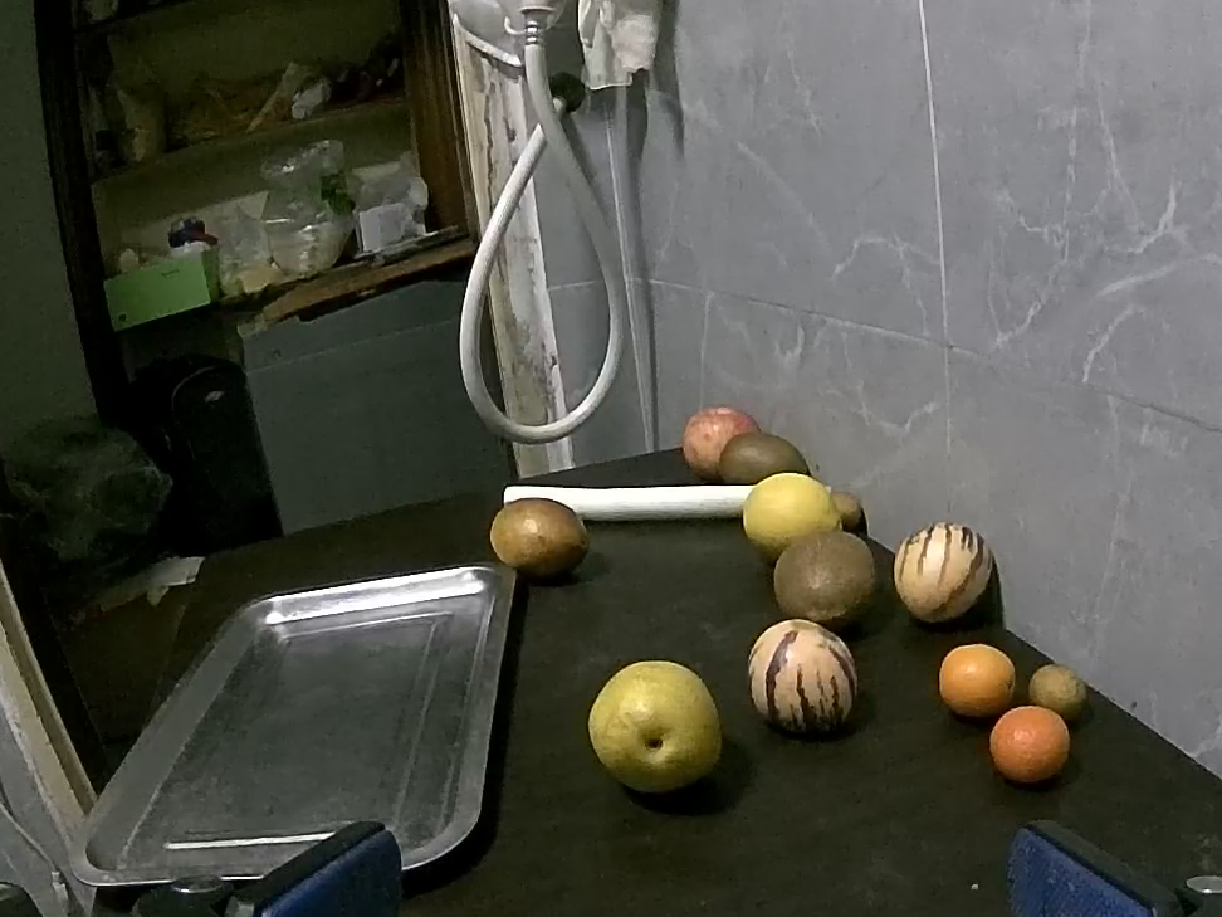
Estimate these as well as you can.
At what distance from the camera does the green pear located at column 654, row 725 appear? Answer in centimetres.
It's 36.8 cm away.
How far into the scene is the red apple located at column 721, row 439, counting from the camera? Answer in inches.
Approximately 28.9 in.
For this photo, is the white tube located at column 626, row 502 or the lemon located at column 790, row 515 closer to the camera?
The lemon, by the look of it.
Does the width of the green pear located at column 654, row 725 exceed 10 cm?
No
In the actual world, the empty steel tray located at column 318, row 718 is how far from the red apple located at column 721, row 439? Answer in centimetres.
Estimated: 38.7 cm.
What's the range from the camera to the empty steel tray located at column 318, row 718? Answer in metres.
It's 0.485 m away.
